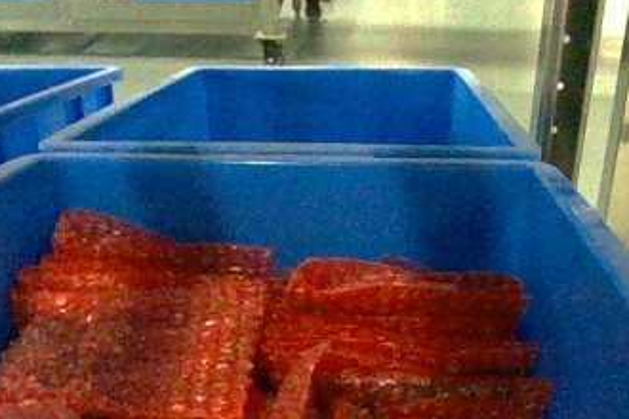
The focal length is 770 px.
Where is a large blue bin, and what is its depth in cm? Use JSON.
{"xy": [212, 111], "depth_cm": 93.4}
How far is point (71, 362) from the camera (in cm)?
38.5
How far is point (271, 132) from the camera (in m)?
0.95
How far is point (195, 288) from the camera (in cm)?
43.4
